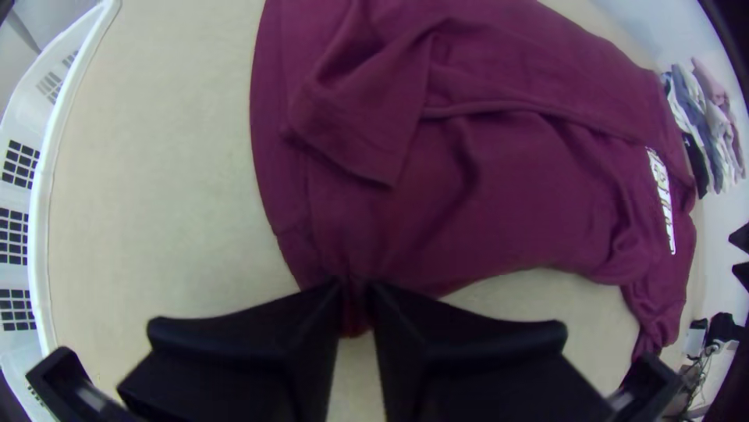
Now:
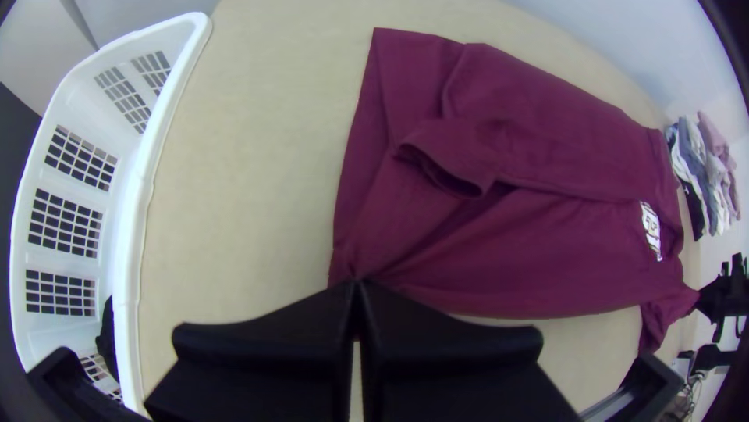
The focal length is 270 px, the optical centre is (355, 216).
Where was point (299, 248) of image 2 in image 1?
[157, 225]
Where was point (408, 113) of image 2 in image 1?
[297, 30]
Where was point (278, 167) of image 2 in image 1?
[142, 129]
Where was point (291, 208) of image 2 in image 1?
[150, 175]
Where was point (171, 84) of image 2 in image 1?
[72, 71]
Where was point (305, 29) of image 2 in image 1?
out of view
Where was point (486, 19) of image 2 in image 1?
out of view
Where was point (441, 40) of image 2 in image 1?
out of view
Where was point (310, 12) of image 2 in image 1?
out of view
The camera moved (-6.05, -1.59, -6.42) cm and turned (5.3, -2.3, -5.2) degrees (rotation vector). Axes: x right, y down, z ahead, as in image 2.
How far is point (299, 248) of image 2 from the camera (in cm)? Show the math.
Same point in image 1: (157, 225)
Lens distortion: too large to triangulate
Depth ~ 18.0 cm
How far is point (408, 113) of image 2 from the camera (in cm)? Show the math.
Same point in image 1: (297, 30)
Lens distortion: too large to triangulate
Depth ~ 20.0 cm
